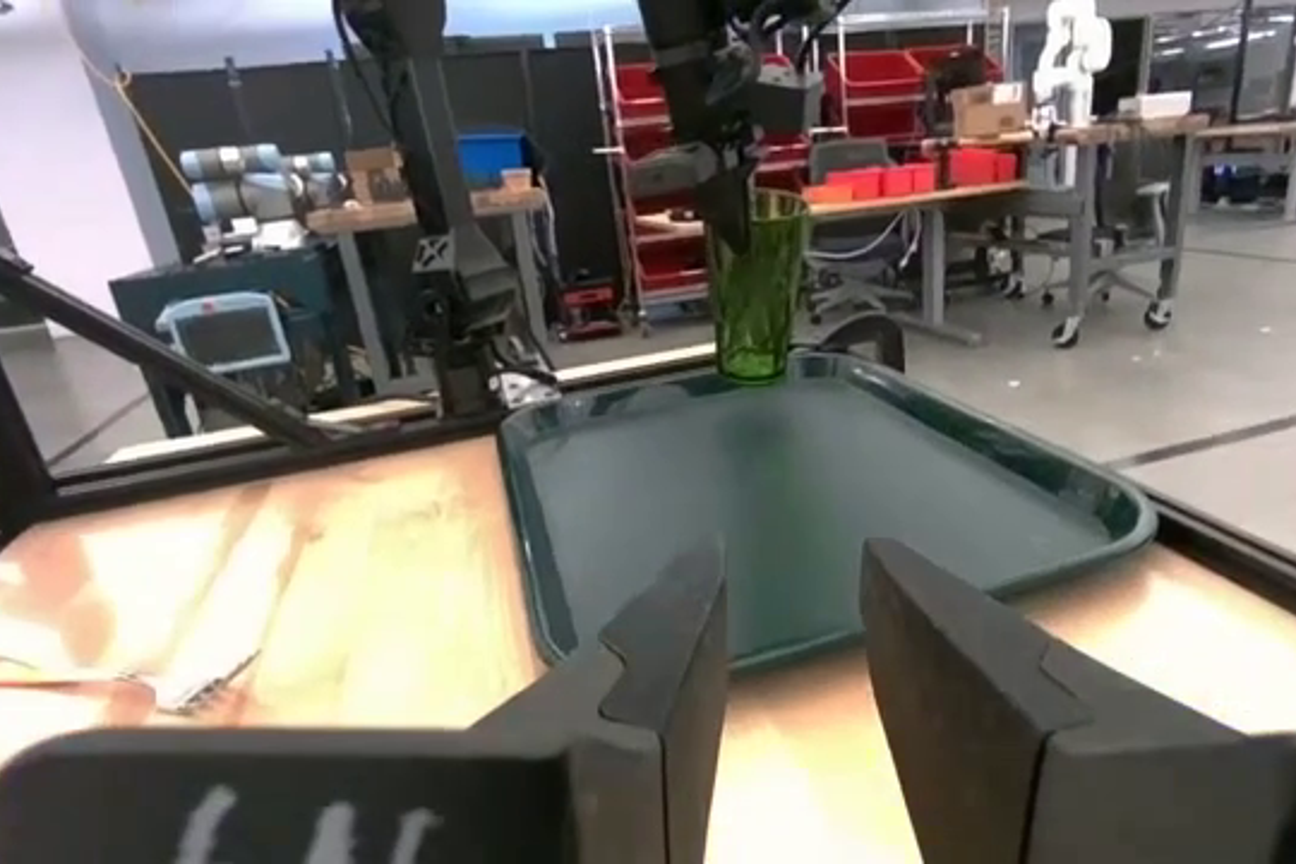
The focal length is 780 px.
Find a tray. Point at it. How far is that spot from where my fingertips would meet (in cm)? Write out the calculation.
Where the fingertips would meet: at (792, 566), depth ≈ 10.9 cm
Tray: at (826, 459), depth ≈ 56.4 cm
Forward = object depth − fingertip depth = 56.4 − 10.9 = 45.5 cm
Right of the fingertips ≈ 6.9 cm
Down from the fingertips ≈ 0.0 cm
Total distance = √(forward² + right² + down²) = √(45.5² + 6.9² + 0.0²) = 46.0 cm
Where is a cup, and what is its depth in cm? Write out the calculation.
Position in the image: (752, 277)
Opposite edges: (740, 382), (764, 189)
Apparent size = √((764 − 740)² + (382 − 189)²) = 194 px
Real size ≈ 17.2 cm
Distance from the camera = focal length × real size / apparent size = 780 × 17.2 / 194 = 69.2 cm
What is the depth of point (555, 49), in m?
3.71
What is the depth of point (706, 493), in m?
0.53
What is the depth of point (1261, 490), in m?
2.09
